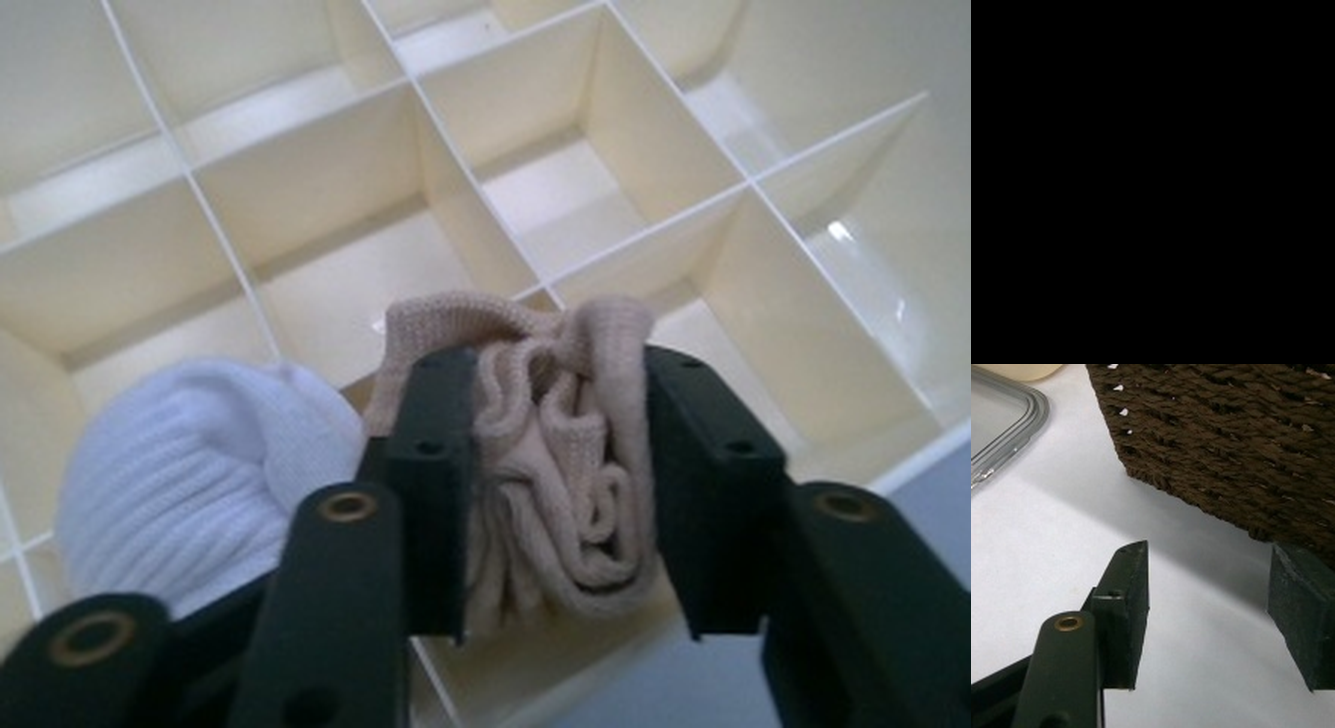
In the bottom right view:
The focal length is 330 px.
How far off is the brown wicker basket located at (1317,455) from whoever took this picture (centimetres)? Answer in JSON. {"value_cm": 10}
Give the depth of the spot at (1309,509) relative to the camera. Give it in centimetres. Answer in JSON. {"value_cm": 12}
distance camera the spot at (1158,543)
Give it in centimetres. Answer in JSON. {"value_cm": 16}
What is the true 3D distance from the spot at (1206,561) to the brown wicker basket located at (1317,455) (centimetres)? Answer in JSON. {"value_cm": 7}
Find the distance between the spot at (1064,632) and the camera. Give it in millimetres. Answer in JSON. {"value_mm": 66}
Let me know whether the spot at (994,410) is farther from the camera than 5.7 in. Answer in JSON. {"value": true}
